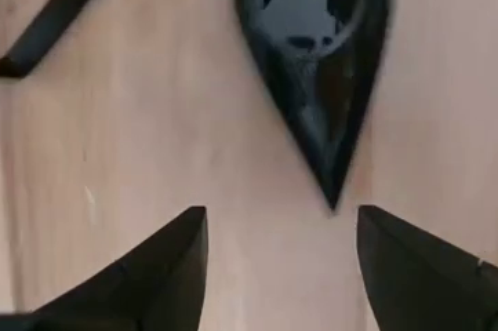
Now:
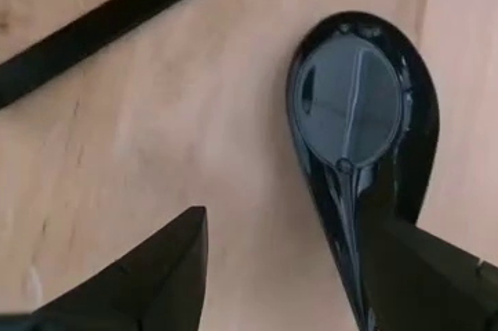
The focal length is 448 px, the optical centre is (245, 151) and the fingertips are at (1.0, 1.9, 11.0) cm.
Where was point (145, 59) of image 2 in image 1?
[119, 6]
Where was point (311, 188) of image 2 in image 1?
[268, 89]
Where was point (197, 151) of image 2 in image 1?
[178, 77]
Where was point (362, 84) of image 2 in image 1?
out of view
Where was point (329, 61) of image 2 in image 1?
out of view
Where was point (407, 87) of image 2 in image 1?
out of view
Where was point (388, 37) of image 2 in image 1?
out of view
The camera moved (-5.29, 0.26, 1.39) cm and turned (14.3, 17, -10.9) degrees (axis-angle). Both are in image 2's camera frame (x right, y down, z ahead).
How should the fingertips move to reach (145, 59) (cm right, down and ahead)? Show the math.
In image 1: (119, 6)
Lens distortion: small
Corrected for the turn = (119, 6) rotated by (-14.3, -17, 10.9) degrees = (-6, 77)
Disparity in x = -6 - 145 = -151 px
Pixels from centre = -6 - 245 = -251 px
Depth = (focal length * move right - pixels from centre * move ahead) / disparity = (448 * (-5.29) - (-251) * 1.39) / (-151) = (-2369.92 - (-348.89)) / (-151) = -2021.03 / (-151) = 13.4 cm
Right of the camera = (x - centre x) * depth / focal length = (145 - 245) * 13.4 / 448 = -3.0 cm
Down from the camera = (y - centre y) * depth / focal length = (59 - 151) * 13.4 / 448 = -2.8 cm
Offset = (right, down, depth) - fingertips = (-3.0, -2.8, 13.4) - (1.0, 1.9, 11.0) = (-4.0, -4.7, 2.4) cm
Would closing now pinch that exact spot? no
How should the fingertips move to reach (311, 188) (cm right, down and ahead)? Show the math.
In image 1: (268, 89)
Lens distortion: small
Corrected for the turn = (268, 89) rotated by (-14.3, -17, 10.9) degrees = (134, 194)
Disparity in x = 134 - 311 = -177 px
Pixels from centre = 134 - 245 = -111 px
Depth = (focal length * move right - pixels from centre * move ahead) / disparity = (448 * (-5.29) - (-111) * 1.39) / (-177) = (-2369.92 - (-154.29)) / (-177) = -2215.63 / (-177) = 12.5 cm
Right of the camera = (x - centre x) * depth / focal length = (311 - 245) * 12.5 / 448 = 1.8 cm
Down from the camera = (y - centre y) * depth / focal length = (188 - 151) * 12.5 / 448 = 1.0 cm
Offset = (right, down, depth) - fingertips = (1.8, 1.0, 12.5) - (1.0, 1.9, 11.0) = (0.8, -0.9, 1.5) cm
Would closing now pinch that exact spot? no
